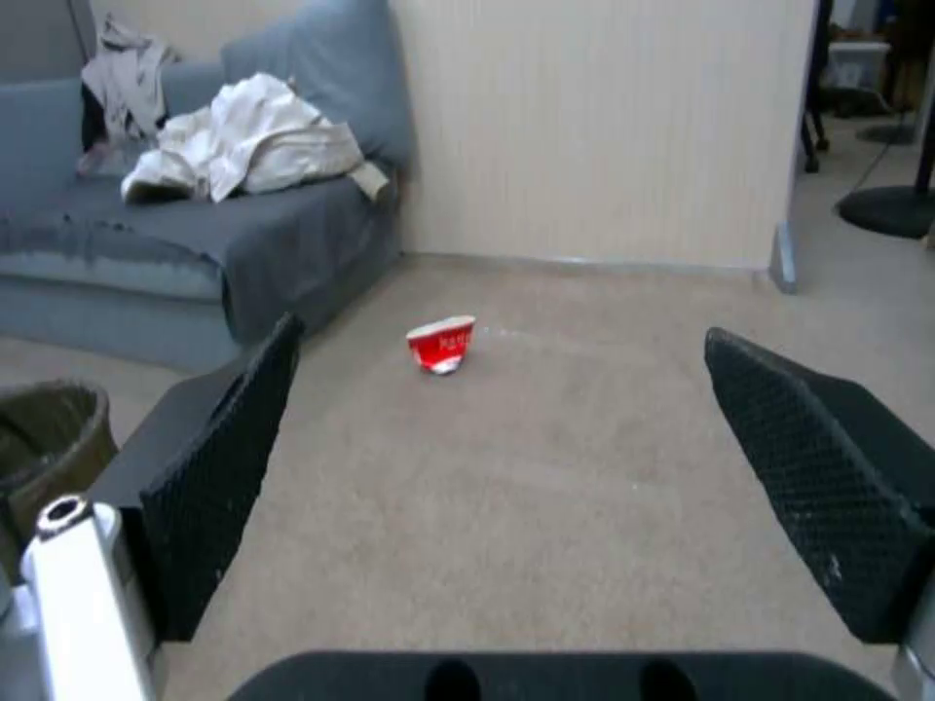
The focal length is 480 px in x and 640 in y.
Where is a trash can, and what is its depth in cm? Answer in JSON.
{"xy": [47, 470], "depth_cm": 49.0}
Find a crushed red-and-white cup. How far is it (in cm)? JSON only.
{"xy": [439, 344], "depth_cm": 108.8}
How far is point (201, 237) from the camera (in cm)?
104.8
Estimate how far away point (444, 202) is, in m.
1.645
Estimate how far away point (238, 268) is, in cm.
101.5
